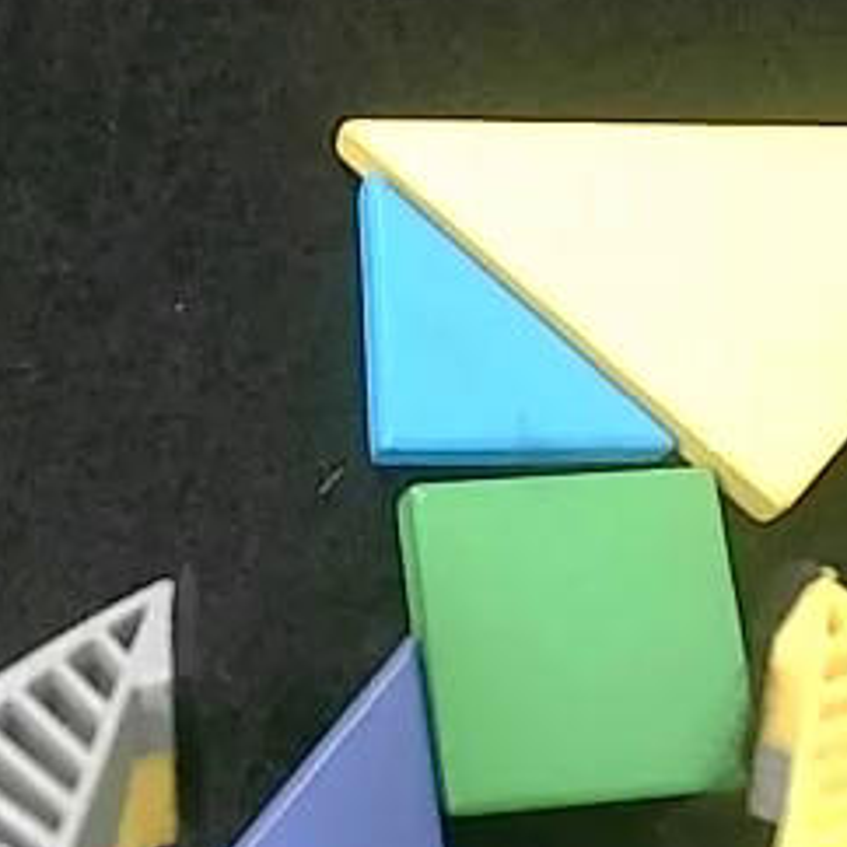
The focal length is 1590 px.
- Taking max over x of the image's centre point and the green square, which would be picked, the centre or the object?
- The object
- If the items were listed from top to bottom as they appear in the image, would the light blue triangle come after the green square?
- No
